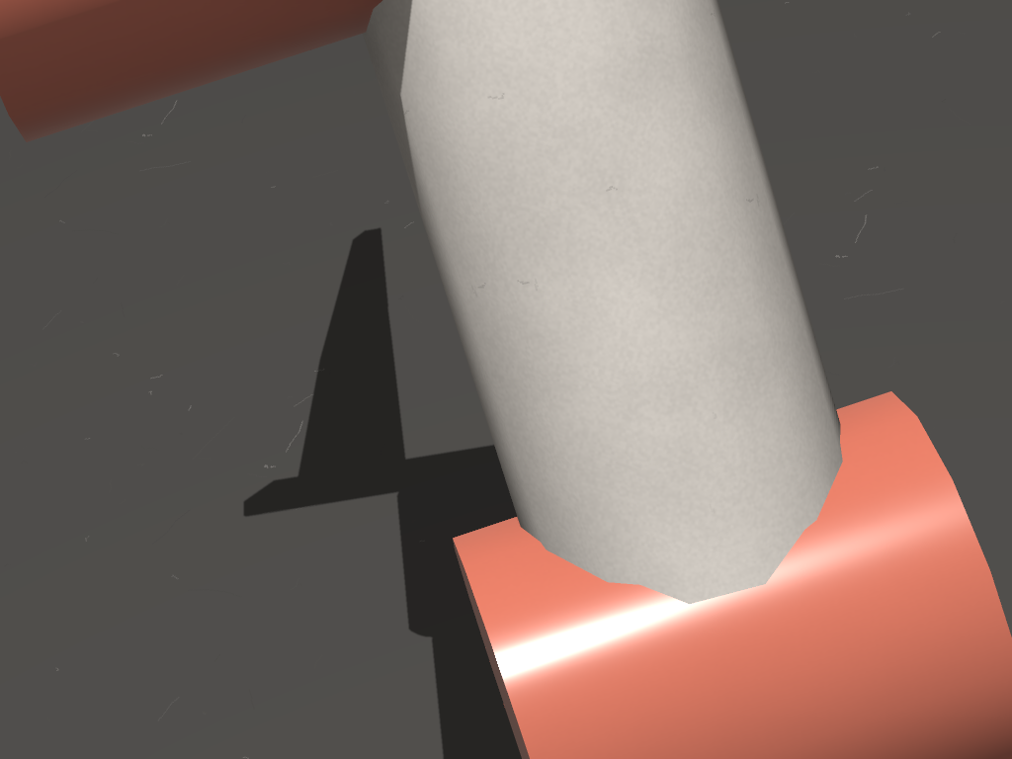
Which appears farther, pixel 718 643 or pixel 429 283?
pixel 429 283

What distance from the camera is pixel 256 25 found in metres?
0.428

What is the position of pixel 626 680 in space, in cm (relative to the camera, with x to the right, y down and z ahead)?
(1.8, 4.5, 44.3)

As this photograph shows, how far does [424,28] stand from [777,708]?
0.115 meters

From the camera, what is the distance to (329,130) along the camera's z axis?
3.109ft

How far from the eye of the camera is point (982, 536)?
2.491 feet

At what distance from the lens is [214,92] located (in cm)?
97.7

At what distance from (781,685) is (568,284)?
0.226 ft

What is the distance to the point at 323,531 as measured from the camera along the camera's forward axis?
812 mm

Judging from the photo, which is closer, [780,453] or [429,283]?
[780,453]

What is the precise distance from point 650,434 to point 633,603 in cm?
2.7

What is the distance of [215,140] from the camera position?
95.6 centimetres

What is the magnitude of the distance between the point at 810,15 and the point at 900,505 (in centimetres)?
50.9

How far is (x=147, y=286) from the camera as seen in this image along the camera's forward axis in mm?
908

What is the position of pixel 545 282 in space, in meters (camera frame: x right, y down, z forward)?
(0.006, -0.014, 0.436)

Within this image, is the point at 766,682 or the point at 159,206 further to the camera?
the point at 159,206

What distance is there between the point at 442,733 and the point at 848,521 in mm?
314

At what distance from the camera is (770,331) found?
445mm

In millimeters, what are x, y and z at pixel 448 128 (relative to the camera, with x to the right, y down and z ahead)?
(-9, -37, 435)

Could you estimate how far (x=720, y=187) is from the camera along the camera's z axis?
438mm

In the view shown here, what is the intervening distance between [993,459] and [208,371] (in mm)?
238
